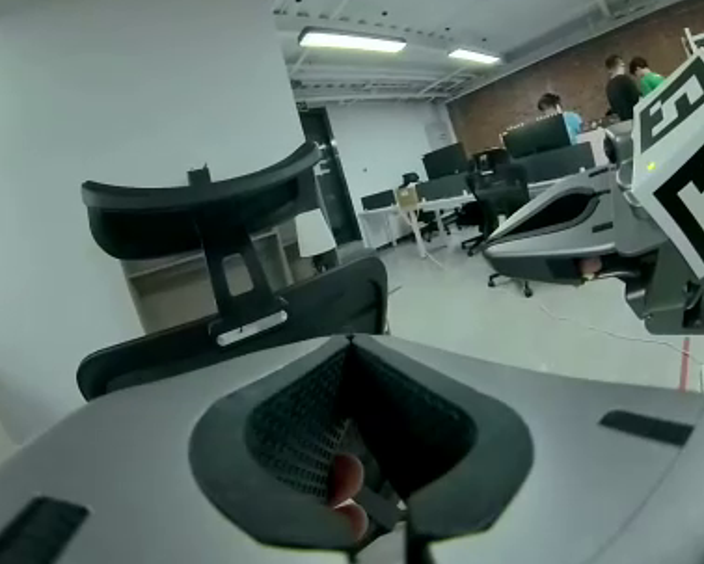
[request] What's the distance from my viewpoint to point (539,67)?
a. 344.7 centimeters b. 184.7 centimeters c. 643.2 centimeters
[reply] a
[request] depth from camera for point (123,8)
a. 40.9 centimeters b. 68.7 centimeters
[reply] b
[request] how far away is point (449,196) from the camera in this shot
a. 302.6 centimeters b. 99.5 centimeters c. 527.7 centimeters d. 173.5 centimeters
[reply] a
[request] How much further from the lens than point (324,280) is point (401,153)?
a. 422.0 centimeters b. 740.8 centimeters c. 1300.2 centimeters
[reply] a
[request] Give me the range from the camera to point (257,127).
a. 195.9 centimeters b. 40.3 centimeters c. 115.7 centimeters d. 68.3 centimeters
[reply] c
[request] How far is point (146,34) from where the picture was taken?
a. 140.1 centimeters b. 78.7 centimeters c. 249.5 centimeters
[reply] b
